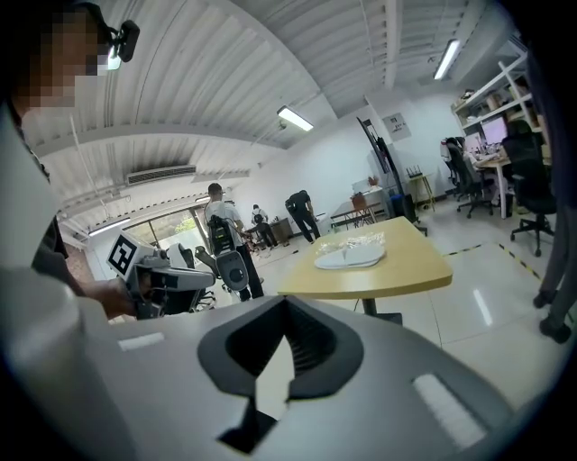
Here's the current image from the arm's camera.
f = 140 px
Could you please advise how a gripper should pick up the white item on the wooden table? Gently, by one edge.
distance from the point at (x=350, y=257) to the spot at (x=280, y=268), in meters? Approximately 2.44 metres.
Please report the distance between the lens and the point at (x=350, y=257). In meters, please. Approximately 0.55 metres.
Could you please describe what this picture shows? A wide-angle view of a bright, white-walled workspace shows a light wooden table with a white item on it, several people standing or bending, and desks and office chairs to the right.
How far does the spot at (x=264, y=231) lie from the point of view of this shot, in meters? Approximately 4.62 metres.
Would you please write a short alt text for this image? Fisheye view of people working in a bright room with a wooden-topped table.
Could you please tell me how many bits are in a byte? Eight bits.
how far away is the spot at (x=247, y=158) from the camera in this shot
In meters, please. Approximately 4.04 metres.
